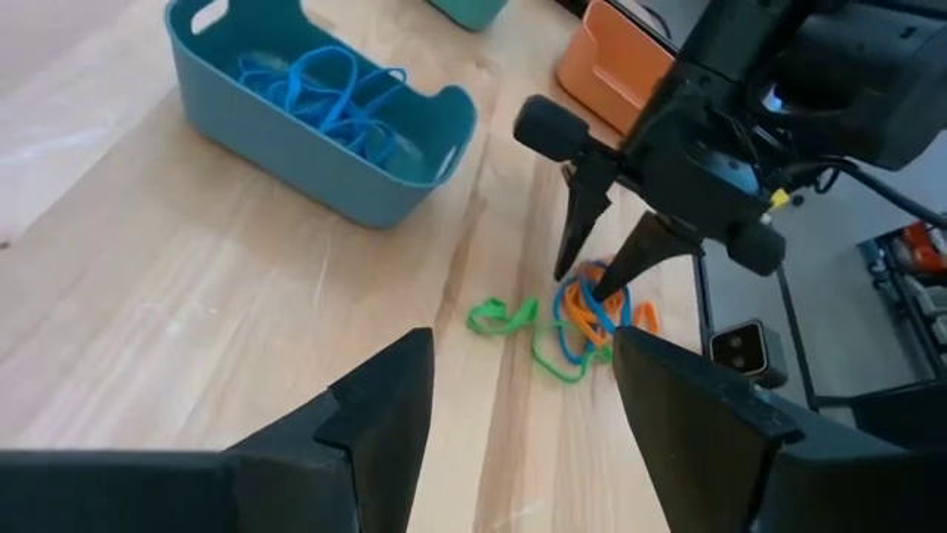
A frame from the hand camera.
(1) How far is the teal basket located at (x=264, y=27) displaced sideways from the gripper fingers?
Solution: 14.1 centimeters to the left
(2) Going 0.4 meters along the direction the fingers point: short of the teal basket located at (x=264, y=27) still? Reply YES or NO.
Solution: NO
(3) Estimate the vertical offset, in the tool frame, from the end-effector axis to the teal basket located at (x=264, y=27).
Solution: 9.6 centimeters up
